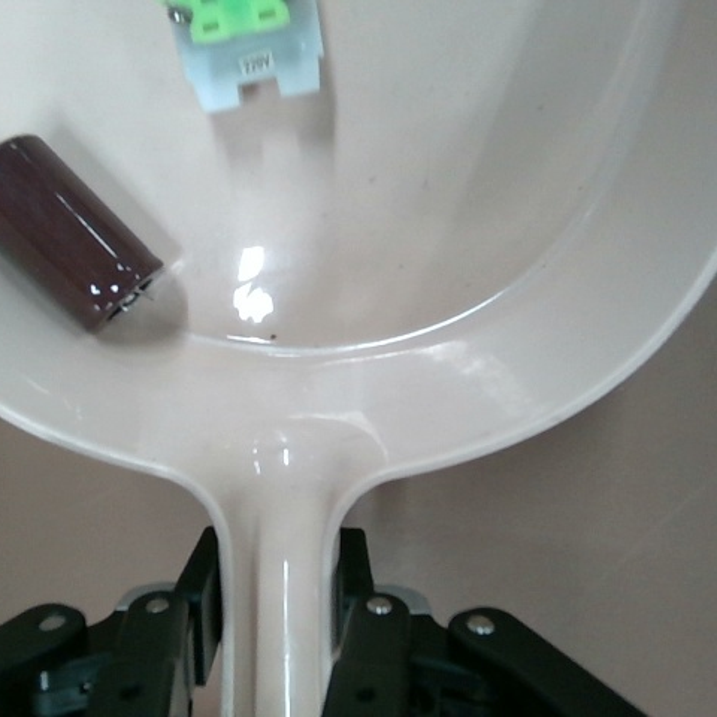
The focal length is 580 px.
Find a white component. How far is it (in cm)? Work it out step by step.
Position in the image: (247, 53)
Edges: (181, 57), (321, 57)
Apparent size = 321 - 181 = 140 px
Physical size ≈ 3.9 cm
Distance from the camera = focal length · physical size / apparent size = 580 · 3.9 / 140 = 16.2 cm
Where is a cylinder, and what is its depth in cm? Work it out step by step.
Position in the image: (60, 232)
Edges: (20, 265), (92, 193)
Apparent size = √((92 - 20)² + (265 - 193)²) = 102 px
Physical size ≈ 2.9 cm
Distance from the camera = focal length · physical size / apparent size = 580 · 2.9 / 102 = 16.5 cm
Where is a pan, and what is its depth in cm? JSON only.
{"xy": [463, 224], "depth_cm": 16.9}
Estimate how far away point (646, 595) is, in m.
0.260
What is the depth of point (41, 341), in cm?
15.9
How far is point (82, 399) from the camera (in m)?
0.151
